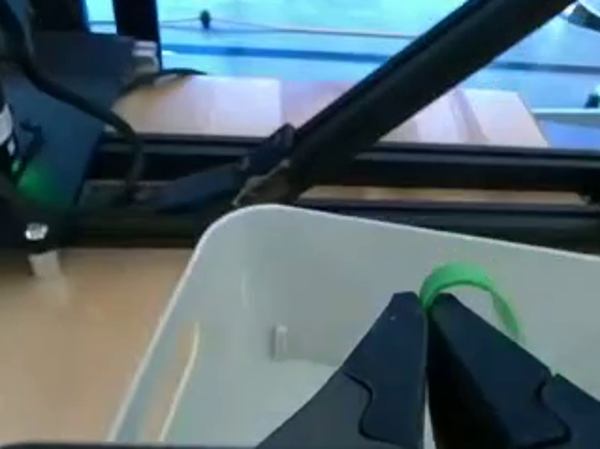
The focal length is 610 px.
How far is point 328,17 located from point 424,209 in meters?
2.407

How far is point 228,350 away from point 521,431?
18.4 centimetres

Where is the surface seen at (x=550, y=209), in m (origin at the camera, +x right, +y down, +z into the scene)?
(0.142, -0.009, 0.334)

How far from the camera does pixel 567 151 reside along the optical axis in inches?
14.18

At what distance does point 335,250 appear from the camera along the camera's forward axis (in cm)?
22.3

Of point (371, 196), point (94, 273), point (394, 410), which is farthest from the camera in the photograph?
point (371, 196)

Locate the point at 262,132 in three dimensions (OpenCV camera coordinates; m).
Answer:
(-0.023, -0.059, 0.394)

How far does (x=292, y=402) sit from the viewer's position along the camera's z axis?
0.247 meters

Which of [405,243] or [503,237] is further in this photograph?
[503,237]

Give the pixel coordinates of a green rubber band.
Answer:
(465, 288)

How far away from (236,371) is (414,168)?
0.556 ft

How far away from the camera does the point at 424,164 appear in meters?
0.354

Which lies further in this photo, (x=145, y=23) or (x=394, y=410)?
(x=145, y=23)

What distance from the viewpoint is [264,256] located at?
224mm

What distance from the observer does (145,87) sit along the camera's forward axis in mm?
427

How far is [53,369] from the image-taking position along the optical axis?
0.258 m

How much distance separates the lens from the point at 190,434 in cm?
20.8

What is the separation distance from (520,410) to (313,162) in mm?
218
